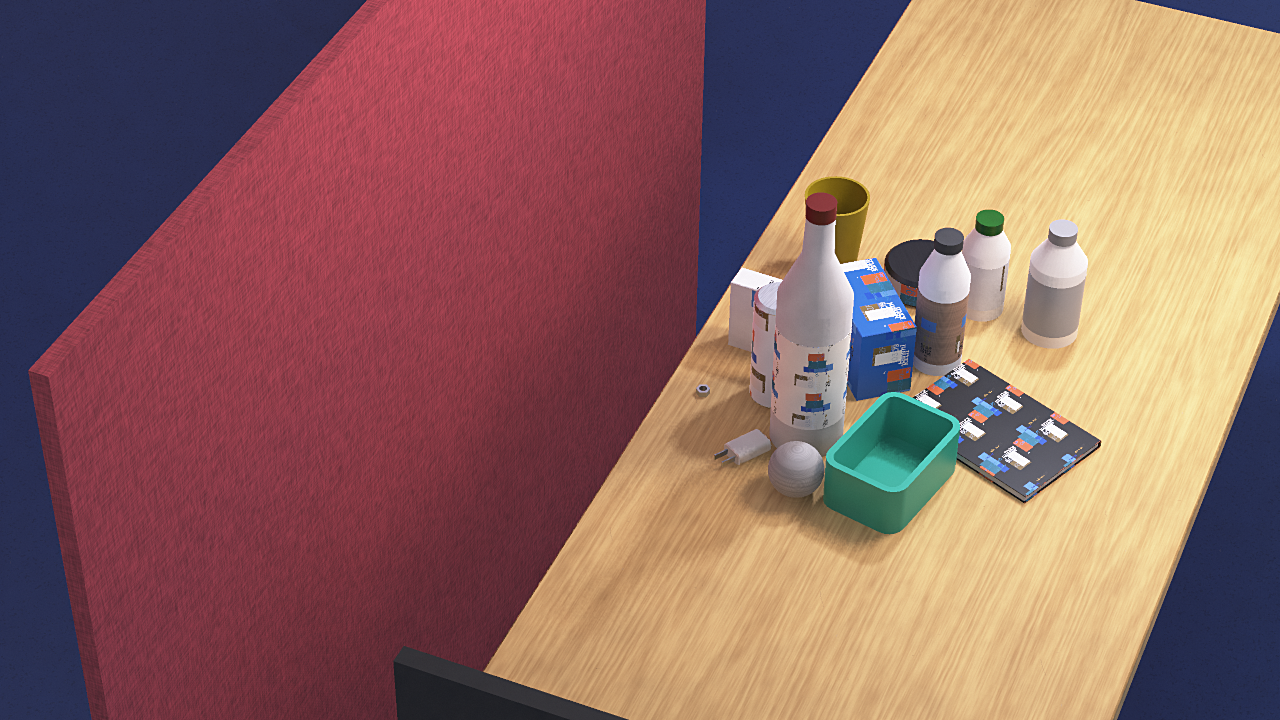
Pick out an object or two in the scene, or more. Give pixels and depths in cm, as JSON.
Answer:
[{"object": "bottle", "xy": [812, 338], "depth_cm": 266.9}, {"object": "box", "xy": [878, 334], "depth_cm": 278.8}]

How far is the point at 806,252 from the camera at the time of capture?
2635 millimetres

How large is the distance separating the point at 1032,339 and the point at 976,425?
0.16 metres

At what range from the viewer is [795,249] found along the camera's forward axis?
3.03 metres

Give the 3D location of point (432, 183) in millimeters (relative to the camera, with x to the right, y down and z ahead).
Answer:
(-227, -193, 2976)

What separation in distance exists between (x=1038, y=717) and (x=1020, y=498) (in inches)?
11.47

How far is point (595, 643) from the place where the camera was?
2577 mm

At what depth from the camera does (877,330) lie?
2.79m

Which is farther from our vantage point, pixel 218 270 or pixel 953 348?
pixel 953 348

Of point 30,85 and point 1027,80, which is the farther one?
point 30,85

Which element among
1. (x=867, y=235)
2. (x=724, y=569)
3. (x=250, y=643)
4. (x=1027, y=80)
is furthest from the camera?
(x=1027, y=80)

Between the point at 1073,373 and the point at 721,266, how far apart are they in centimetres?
158.0

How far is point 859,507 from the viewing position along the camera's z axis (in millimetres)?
2692

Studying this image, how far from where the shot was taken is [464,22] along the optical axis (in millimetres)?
2939

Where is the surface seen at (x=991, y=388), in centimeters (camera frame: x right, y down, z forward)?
(36.8, 3.0, 284.5)

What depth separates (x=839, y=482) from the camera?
268.9 centimetres

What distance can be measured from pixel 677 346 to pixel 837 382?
131.4 cm

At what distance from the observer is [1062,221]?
284.9cm
